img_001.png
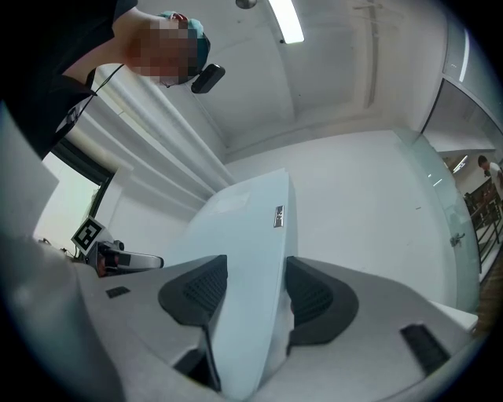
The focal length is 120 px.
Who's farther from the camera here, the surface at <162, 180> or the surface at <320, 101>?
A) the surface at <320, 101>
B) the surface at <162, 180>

A

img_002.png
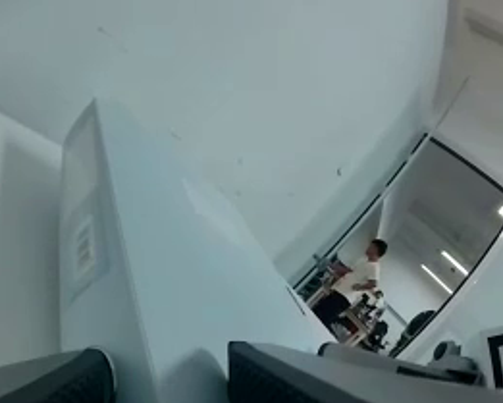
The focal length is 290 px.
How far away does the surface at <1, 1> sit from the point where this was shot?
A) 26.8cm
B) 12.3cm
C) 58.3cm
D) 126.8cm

A

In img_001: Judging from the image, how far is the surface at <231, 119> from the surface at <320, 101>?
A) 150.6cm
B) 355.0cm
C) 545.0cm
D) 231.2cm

A

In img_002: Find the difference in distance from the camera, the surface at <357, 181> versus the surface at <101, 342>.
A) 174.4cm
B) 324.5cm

A

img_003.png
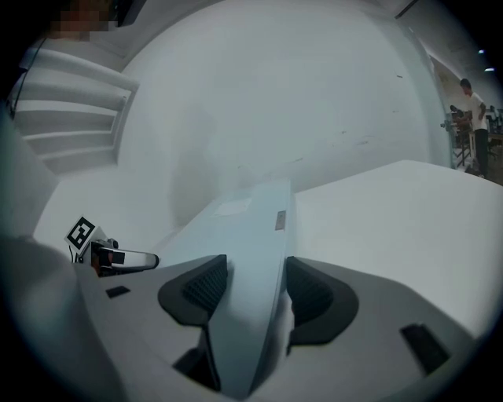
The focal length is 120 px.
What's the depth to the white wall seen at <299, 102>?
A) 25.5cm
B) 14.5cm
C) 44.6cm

C

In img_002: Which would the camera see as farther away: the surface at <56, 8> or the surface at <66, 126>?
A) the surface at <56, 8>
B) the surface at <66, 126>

B

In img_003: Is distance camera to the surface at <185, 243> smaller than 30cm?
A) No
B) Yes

B

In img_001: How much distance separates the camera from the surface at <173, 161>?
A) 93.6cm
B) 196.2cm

A

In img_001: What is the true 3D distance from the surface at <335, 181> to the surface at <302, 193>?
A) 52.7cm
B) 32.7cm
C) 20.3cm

B

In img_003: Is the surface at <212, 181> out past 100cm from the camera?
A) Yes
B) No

B

